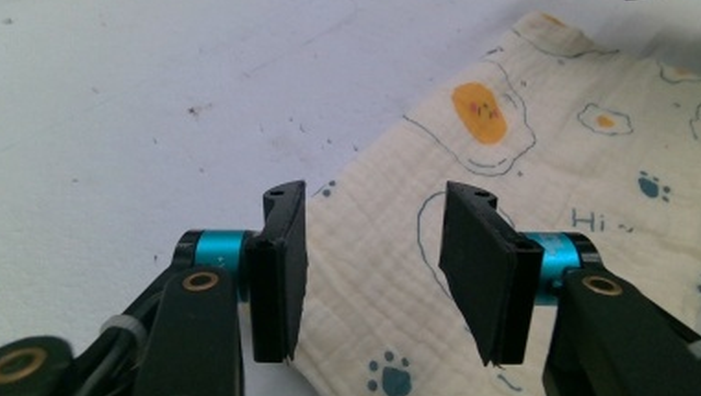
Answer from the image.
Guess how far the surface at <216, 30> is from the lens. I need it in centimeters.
The camera is 26.2 centimeters from the surface at <216, 30>.
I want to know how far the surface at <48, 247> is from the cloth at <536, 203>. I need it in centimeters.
About 21.1 centimeters, straight-line.
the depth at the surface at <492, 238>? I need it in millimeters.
That's 80 millimeters.
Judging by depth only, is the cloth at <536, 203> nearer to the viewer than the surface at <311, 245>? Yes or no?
No
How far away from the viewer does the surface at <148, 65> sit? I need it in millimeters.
Roughly 231 millimeters from the viewpoint.
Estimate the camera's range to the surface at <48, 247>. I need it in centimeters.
Close to 15.2 centimeters.
